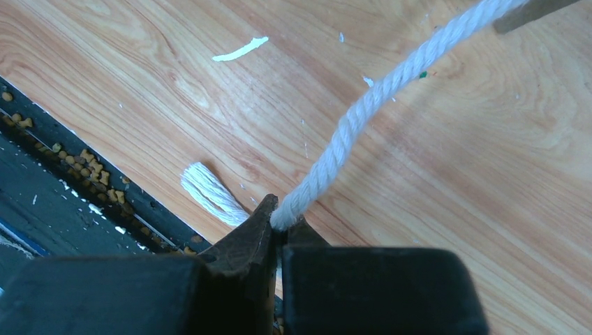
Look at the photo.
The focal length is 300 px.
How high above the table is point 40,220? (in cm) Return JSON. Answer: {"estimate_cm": 0.0}
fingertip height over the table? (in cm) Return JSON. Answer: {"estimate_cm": 2.7}
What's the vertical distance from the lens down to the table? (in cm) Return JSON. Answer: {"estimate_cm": 16.4}
